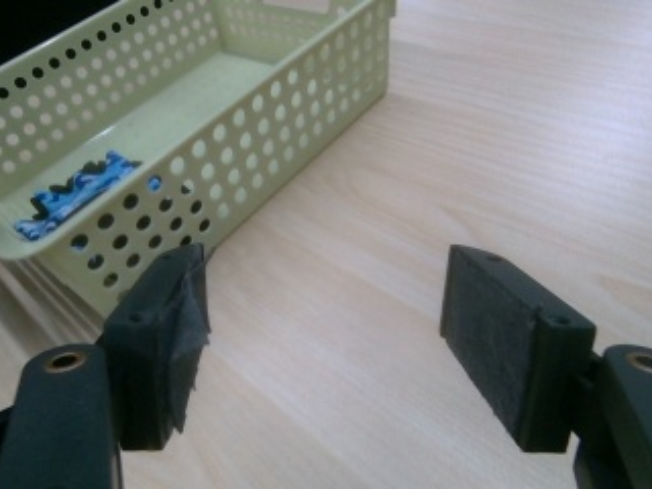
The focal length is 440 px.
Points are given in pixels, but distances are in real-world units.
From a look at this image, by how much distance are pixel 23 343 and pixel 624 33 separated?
1.543 ft

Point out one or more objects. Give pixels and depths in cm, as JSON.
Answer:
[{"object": "basket", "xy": [282, 104], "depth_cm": 25.8}]

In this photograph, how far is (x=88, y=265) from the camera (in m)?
0.204

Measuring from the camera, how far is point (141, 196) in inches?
8.06

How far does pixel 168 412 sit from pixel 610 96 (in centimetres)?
34.6

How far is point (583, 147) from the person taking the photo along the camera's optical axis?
0.935 feet

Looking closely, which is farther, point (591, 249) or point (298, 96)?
point (298, 96)

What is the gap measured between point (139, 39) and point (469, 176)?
0.295m

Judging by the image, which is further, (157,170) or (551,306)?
(157,170)

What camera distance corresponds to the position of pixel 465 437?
0.616ft

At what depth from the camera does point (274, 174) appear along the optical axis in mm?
281

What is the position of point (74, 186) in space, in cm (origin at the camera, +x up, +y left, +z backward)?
(4.1, 17.6, -29.2)

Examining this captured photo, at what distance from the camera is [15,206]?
322 millimetres

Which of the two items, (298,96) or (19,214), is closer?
(298,96)

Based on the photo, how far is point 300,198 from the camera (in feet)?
0.945

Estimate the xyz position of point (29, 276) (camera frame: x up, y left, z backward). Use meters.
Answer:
(-0.021, 0.197, -0.275)

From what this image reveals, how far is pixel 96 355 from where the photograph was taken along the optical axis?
0.063m

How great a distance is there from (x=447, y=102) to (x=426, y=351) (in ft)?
0.652
